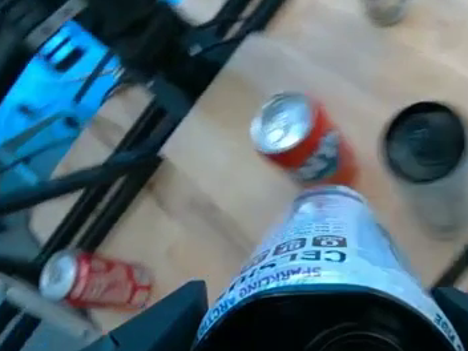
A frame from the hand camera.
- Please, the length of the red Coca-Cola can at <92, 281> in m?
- 0.130 m
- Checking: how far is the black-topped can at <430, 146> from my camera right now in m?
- 0.264 m
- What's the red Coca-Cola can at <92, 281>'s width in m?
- 0.059 m
